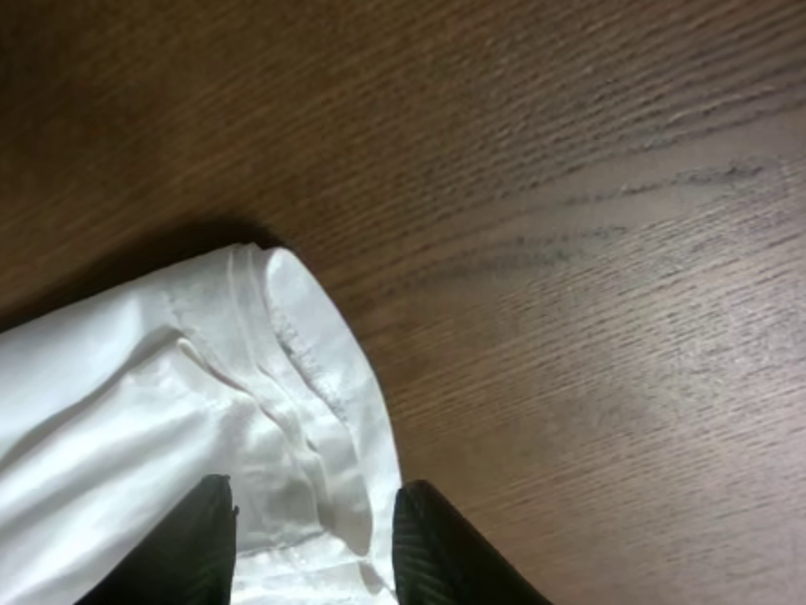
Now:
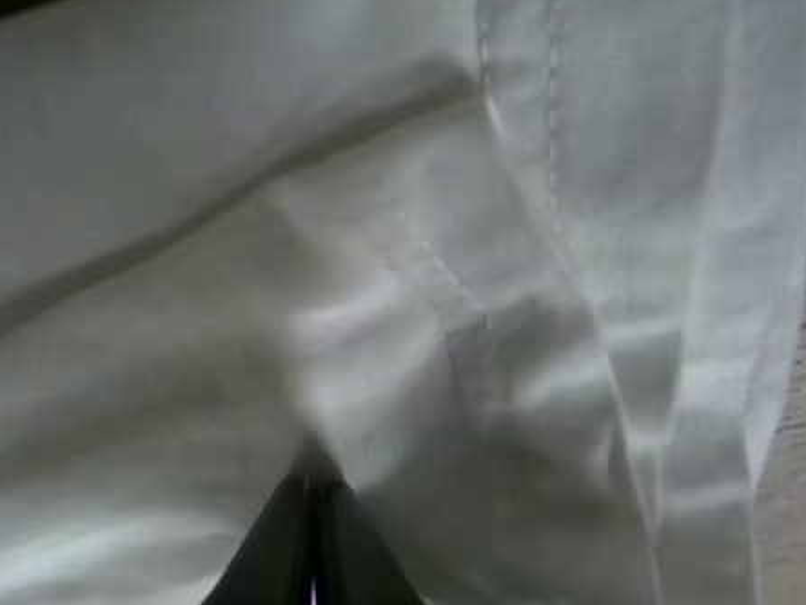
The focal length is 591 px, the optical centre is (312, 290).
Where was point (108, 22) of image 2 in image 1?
[57, 318]
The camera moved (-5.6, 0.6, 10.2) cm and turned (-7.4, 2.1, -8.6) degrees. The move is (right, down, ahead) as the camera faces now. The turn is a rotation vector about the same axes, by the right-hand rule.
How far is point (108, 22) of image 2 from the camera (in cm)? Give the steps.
Same point in image 1: (57, 318)
Lens distortion: small
With the camera's turn undone = (57, 318) rotated by (7.4, -2.1, 8.6) degrees = (34, 201)
Parallax in y = 201 - 22 = 179 px
Pixels from centre = 201 - 290 = -89 px
Depth = (focal length · move down - pixels from centre · move ahead) / parallax = (591 · 0.6 - (-89) · 10.2) / 179 = (354.6 - (-907.8)) / 179 = 1262.4 / 179 = 7.1 cm
